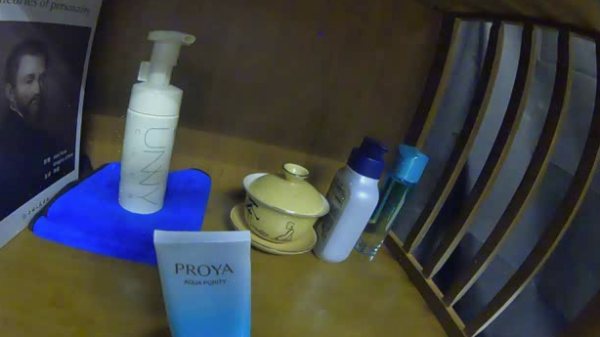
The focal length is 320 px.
Estimate the distance from the camera to the surface at (16, 210). In cm, please. Answer in JSON.
Answer: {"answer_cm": 17.2}
What's the camera's distance to the slim blue bottle located at (395, 198) in cm? Answer in JSON.
Answer: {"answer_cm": 32.5}
Determine the distance from the surface at (16, 210) to the white pump bottle located at (150, 130). In cm, please. Answer in JSON.
Answer: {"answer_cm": 13.2}
What's the distance to the white pump bottle located at (150, 130) from the camera position in cm? Answer in JSON.
Answer: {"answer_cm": 22.3}
Work out how much farther the saucer located at (280, 249) lies from the camera than the blue tube located at (206, 316) does. In cm, please. Answer in JSON.
Answer: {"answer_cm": 17.2}
